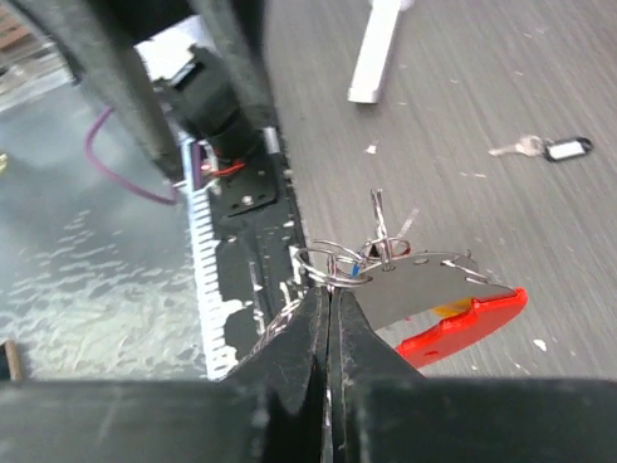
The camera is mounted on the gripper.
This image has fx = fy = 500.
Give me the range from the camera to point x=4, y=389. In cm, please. 3.6
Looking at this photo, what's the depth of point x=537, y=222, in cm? 47.4
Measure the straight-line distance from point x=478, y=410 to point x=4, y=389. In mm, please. 33
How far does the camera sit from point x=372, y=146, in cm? 57.3
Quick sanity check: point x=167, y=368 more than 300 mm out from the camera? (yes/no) yes
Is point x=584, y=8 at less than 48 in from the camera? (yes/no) yes
